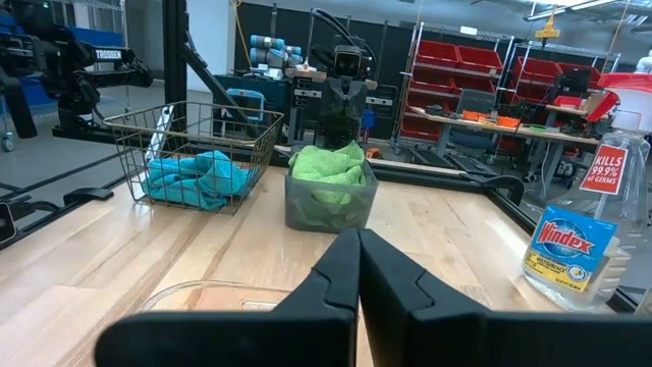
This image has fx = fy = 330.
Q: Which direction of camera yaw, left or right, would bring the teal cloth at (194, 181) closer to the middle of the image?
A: Left.
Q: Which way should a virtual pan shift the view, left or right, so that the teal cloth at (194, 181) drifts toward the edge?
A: Right.
